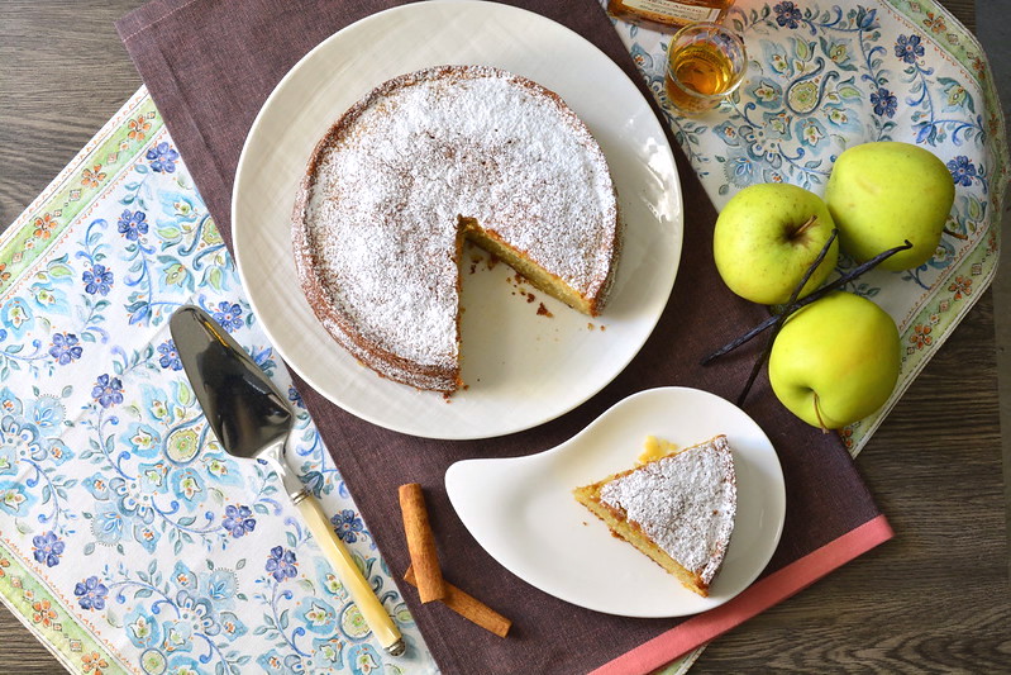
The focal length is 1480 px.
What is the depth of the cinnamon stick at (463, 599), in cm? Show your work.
Endpoints: (406, 569), (508, 632)
Physical span ≈ 7.5 cm
Span in the image = √((508 - 406)² + (632 - 569)²) = 120 px
Distance from the camera = focal length · physical span / span in the image = 1480 · 7.5 / 120 = 92.5 cm
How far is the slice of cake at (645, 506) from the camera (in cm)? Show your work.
Endpoints: (573, 496), (737, 496)
Physical span ≈ 10.1 cm
Span in the image = 737 - 573 = 164 px
Distance from the camera = focal length · physical span / span in the image = 1480 · 10.1 / 164 = 91.1 cm
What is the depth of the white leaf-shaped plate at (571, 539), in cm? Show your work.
Endpoints: (449, 500), (785, 500)
Physical span ≈ 21.3 cm
Span in the image = 785 - 449 = 336 px
Distance from the camera = focal length · physical span / span in the image = 1480 · 21.3 / 336 = 93.8 cm
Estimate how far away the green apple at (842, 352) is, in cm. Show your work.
Endpoints: (836, 291), (836, 429)
Physical span ≈ 8.4 cm
Span in the image = 429 - 291 = 138 px
Distance from the camera = focal length · physical span / span in the image = 1480 · 8.4 / 138 = 90.1 cm
